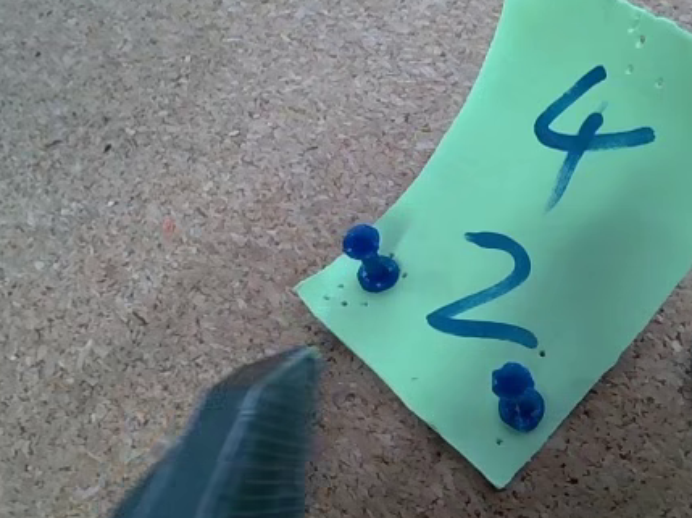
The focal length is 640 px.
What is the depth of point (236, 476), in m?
0.071
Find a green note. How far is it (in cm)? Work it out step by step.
Position in the image: (612, 183)
Opposite edges: (436, 152), (663, 301)
Size in the image = √((663 − 436)² + (301 − 152)²) = 272 px
Real size ≈ 5.6 cm
Distance from the camera = focal length × real size ÷ size in the image = 640 × 5.6 ÷ 272 = 13.2 cm
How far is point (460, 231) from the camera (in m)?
0.127
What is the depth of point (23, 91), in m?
0.155
